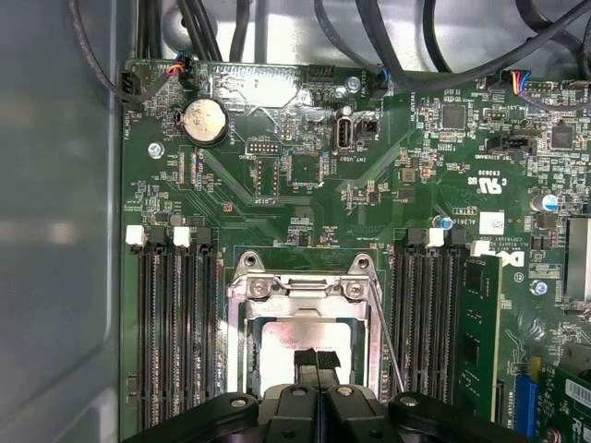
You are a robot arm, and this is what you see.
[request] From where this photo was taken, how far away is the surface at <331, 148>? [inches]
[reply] roughly 7.1 in
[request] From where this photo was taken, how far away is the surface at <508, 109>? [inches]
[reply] roughly 7.3 in
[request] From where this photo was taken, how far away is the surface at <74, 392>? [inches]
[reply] roughly 5.6 in
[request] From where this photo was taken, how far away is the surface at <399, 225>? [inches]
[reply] roughly 7.2 in
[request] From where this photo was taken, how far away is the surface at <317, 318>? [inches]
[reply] roughly 6.9 in
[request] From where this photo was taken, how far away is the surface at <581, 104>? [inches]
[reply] roughly 7.2 in
